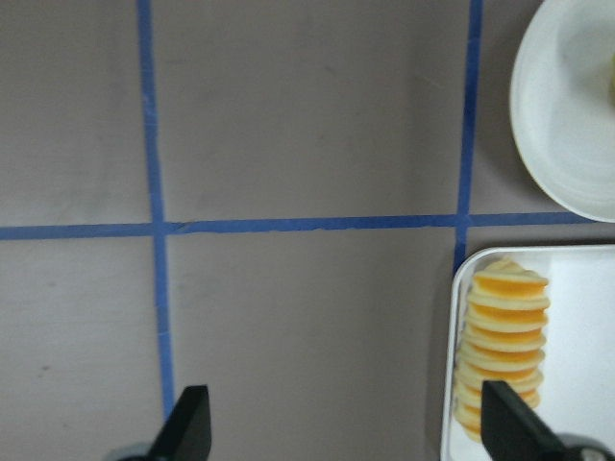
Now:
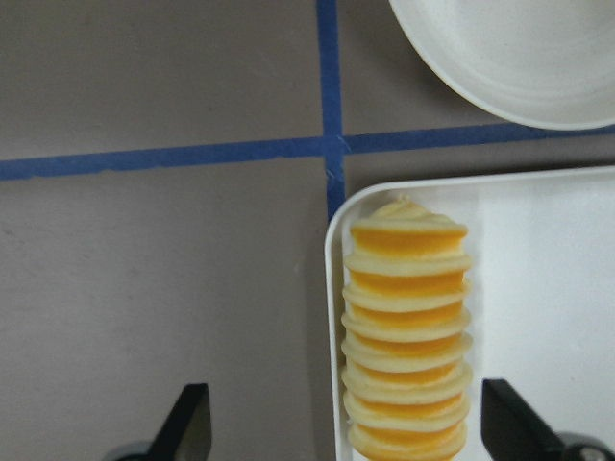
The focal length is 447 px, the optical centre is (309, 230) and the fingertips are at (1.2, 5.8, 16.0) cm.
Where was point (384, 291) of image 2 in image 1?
[497, 318]
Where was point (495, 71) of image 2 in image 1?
[568, 180]
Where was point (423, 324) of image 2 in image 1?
[519, 341]
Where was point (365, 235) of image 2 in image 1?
[486, 282]
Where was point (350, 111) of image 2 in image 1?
[475, 200]
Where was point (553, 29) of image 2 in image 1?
[606, 156]
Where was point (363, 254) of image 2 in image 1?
[484, 293]
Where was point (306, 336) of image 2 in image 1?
[429, 345]
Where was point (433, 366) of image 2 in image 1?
[522, 368]
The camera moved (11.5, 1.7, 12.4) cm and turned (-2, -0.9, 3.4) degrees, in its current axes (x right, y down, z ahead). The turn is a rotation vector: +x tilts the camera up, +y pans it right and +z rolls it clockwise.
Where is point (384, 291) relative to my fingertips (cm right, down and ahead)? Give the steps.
Match in image 1: (497, 318)
Lens distortion: small
Without the rotation = (497, 318) rotated by (2, 0.9, -3.4) degrees = (509, 291)
Shift in x = 509 - 384 = 125 px
Pixels from centre = 509 - 309 = 200 px
Depth = (focal length * move right - pixels from centre * move ahead) / shift = (447 * 11.5 - 200 * 12.4) / 125 = (5140.5 - 2480) / 125 = 2660.5 / 125 = 21.3 cm
Right of the camera = (x - centre x) * depth / focal length = (384 - 309) * 21.3 / 447 = 3.6 cm
Down from the camera = (y - centre y) * depth / focal length = (291 - 230) * 21.3 / 447 = 2.9 cm
From the fingertips = (right, down, depth) - fingertips = (3.6, 2.9, 21.3) - (1.2, 5.8, 16.0) = (2.4, -2.9, 5.3) cm
Would the fingertips close on that exact spot? no
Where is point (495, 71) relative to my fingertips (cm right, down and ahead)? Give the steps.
Match in image 1: (568, 180)
Lens distortion: small
Without the rotation = (568, 180) rotated by (2, 0.9, -3.4) degrees = (575, 148)
Shift in x = 575 - 495 = 80 px
Pixels from centre = 575 - 309 = 266 px
Depth = (focal length * move right - pixels from centre * move ahead) / shift = (447 * 11.5 - 266 * 12.4) / 80 = (5140.5 - 3298.4) / 80 = 1842.1 / 80 = 23.0 cm
Right of the camera = (x - centre x) * depth / focal length = (495 - 309) * 23.0 / 447 = 9.6 cm
Down from the camera = (y - centre y) * depth / focal length = (71 - 230) * 23.0 / 447 = -8.2 cm
From the fingertips = (right, down, depth) - fingertips = (9.6, -8.2, 23.0) - (1.2, 5.8, 16.0) = (8.4, -14.0, 7.0) cm
Would the fingertips close on that exact spot? no
